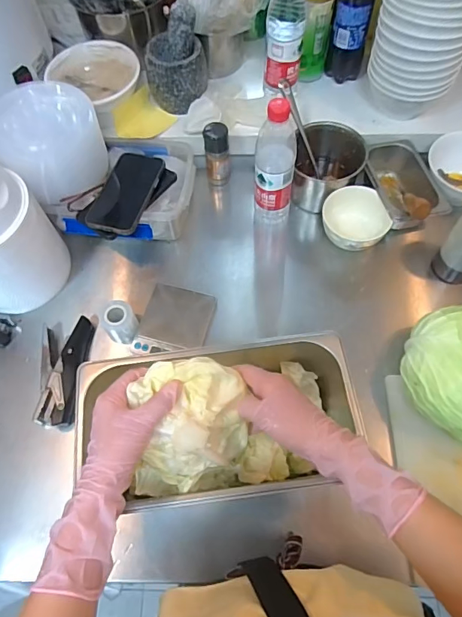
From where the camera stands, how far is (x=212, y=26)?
787 millimetres

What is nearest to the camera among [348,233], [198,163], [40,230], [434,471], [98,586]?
[98,586]

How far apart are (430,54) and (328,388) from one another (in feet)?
1.834

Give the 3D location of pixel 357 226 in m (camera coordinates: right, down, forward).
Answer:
(0.216, -0.141, 0.762)

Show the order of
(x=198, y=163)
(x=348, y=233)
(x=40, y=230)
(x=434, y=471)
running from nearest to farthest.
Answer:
(x=434, y=471), (x=40, y=230), (x=348, y=233), (x=198, y=163)

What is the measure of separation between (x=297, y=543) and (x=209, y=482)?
128 millimetres

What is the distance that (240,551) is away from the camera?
60.7 cm

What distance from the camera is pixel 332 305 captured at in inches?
34.10

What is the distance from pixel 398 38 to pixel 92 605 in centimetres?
85.1

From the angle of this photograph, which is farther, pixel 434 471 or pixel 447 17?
pixel 447 17

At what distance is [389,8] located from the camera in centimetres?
69.4

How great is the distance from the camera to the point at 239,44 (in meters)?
0.892

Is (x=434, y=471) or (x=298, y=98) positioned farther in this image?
(x=298, y=98)

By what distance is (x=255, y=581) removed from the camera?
1.412 ft

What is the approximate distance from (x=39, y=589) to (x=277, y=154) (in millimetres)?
626

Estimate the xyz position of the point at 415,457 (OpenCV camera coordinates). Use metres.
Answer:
(0.245, 0.198, 0.593)

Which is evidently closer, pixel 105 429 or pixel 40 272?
pixel 105 429

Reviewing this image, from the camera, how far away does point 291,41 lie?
75.9 cm

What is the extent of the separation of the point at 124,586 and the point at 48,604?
532mm

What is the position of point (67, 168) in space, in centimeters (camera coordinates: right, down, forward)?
(-26.7, -22.8, 72.8)

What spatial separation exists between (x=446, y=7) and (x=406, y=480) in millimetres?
682

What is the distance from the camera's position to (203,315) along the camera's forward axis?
2.288ft

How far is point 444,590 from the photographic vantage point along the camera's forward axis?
35.2 centimetres
